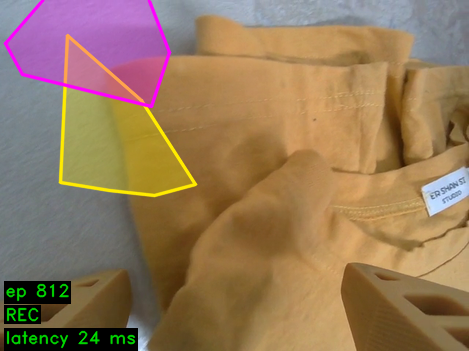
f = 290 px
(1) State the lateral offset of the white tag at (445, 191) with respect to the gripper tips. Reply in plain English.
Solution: Approximately 124 mm right.
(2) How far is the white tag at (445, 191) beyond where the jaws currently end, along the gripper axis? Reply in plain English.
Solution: It's 75 mm.
